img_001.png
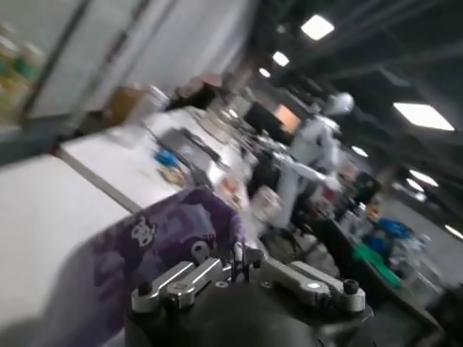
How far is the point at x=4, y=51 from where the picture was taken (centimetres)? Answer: 55 cm
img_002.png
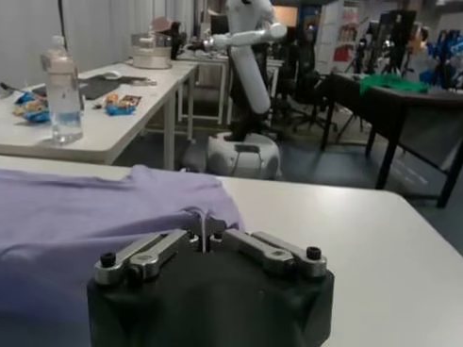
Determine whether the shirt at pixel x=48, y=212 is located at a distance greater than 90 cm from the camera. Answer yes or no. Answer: no
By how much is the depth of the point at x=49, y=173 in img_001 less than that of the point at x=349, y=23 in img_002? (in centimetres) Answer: 414 cm
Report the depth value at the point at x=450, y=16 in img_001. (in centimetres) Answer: 396 cm
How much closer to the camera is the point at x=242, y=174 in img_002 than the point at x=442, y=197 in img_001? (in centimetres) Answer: 464 cm
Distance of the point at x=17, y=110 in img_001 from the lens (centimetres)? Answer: 67 cm
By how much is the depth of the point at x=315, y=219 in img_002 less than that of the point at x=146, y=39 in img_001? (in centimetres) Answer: 222 cm
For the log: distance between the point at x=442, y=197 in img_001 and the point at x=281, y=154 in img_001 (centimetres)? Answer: 638 cm
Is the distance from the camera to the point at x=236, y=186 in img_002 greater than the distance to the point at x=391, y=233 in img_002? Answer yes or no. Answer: yes
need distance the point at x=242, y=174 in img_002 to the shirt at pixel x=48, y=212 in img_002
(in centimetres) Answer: 188 cm
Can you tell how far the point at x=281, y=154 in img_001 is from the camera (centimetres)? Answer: 225 cm
